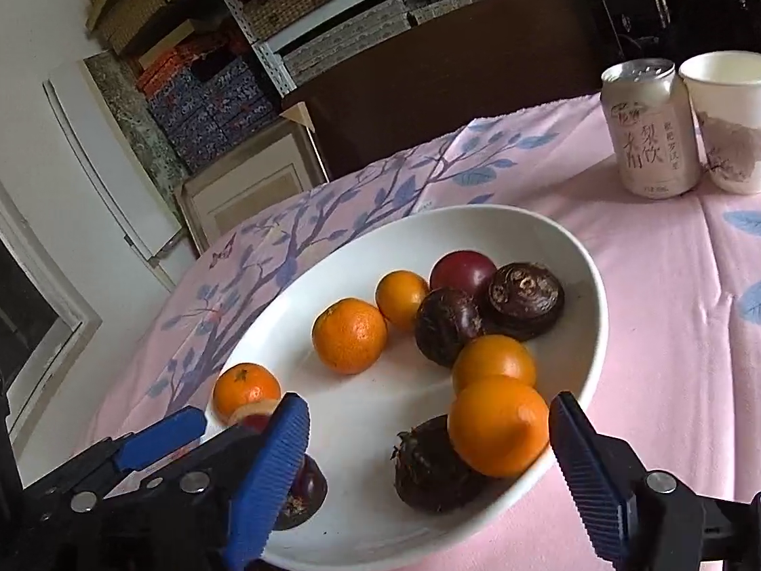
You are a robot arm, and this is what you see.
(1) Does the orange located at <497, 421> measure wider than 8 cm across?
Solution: no
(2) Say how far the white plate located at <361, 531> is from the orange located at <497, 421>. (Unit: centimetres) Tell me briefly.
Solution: 8.9 cm
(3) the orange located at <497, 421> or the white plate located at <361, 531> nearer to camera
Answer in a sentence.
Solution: The closer one is the orange.
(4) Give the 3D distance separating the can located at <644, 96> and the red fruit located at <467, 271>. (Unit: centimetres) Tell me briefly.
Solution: approx 16.0 cm
